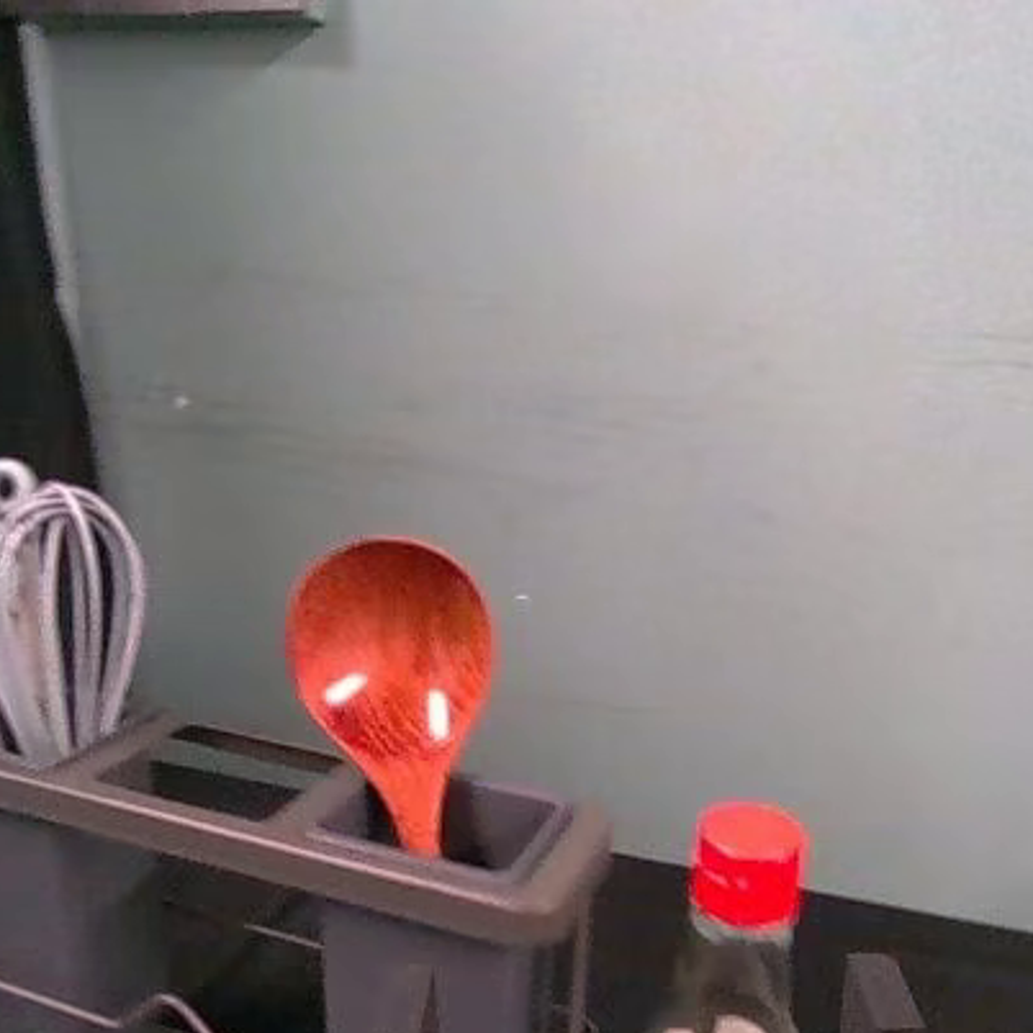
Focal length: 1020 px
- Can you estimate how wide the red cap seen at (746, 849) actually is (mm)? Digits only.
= 28
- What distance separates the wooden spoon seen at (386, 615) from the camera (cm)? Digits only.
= 30.2
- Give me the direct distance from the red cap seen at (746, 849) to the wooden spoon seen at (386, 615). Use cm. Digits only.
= 12.4
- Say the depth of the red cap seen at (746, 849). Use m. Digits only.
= 0.268
